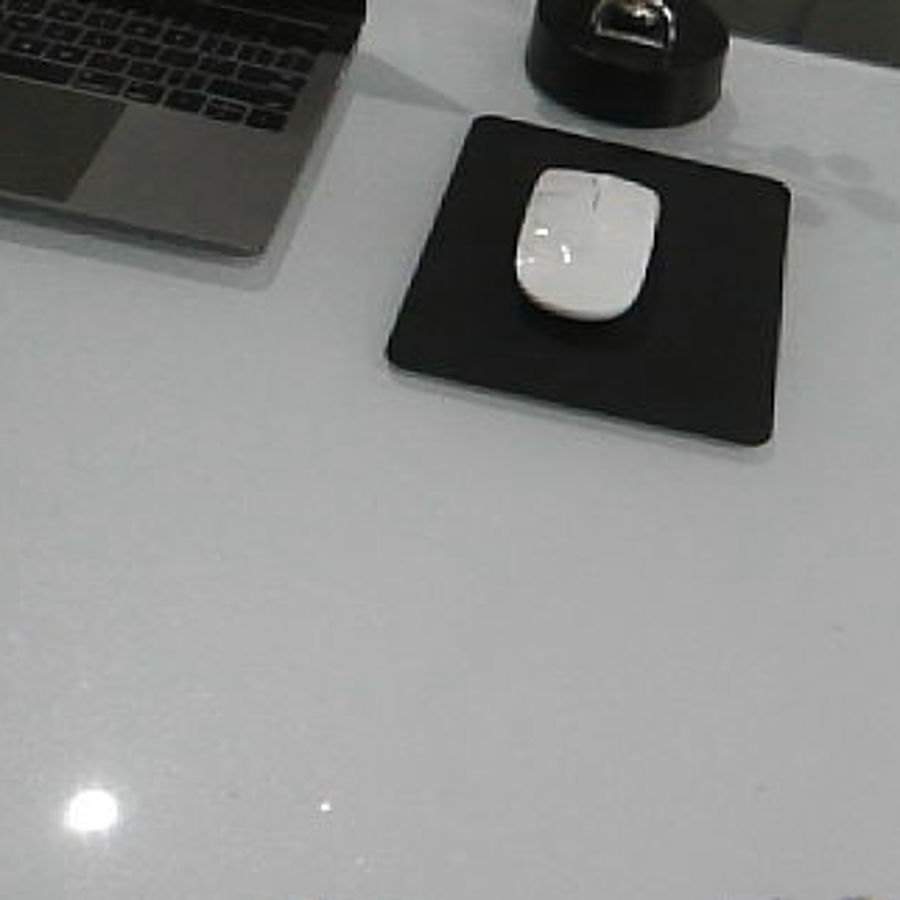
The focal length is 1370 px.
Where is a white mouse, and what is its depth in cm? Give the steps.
Location: (591, 222)
Endpoints: (520, 229), (647, 261)
Size in pixels = √((647 − 520)² + (261 − 229)²) = 131 px
Real size ≈ 5.8 cm
Distance from the camera = focal length × real size ÷ size in pixels = 1370 × 5.8 ÷ 131 = 60.7 cm
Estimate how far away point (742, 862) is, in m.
0.438
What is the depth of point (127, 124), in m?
0.630
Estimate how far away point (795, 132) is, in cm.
74.0
